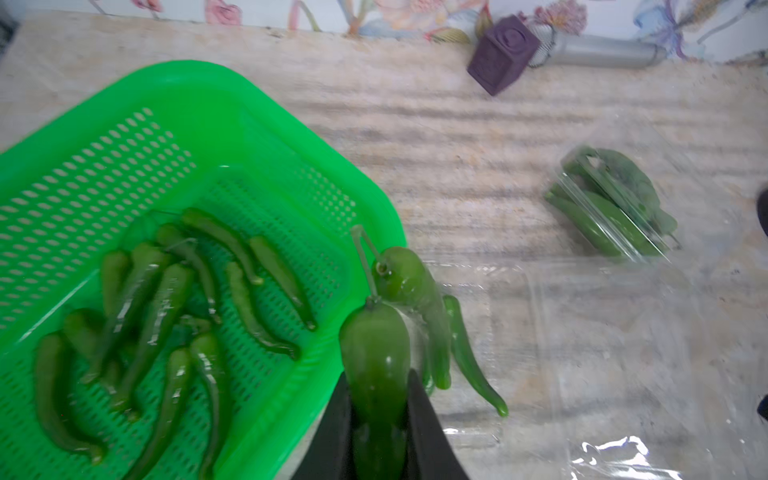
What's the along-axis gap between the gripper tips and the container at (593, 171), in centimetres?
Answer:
Around 24.4 centimetres to go.
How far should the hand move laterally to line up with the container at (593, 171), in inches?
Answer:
9.7 inches right, roughly.
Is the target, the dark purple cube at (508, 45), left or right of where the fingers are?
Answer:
That's right.
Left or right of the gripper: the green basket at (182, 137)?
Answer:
Confirmed: left.
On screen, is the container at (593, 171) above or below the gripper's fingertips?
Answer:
The container at (593, 171) appears above the gripper's fingertips in the image.
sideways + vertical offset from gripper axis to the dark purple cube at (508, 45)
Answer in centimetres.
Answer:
You'd move 15.6 centimetres right and 13.2 centimetres up.
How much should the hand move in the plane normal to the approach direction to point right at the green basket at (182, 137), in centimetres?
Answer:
Shift 18.3 centimetres left and 5.0 centimetres up.
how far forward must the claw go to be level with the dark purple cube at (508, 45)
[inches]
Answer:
12.8 inches from the fingertips.
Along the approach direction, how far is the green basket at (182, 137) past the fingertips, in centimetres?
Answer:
Close to 19.9 centimetres.
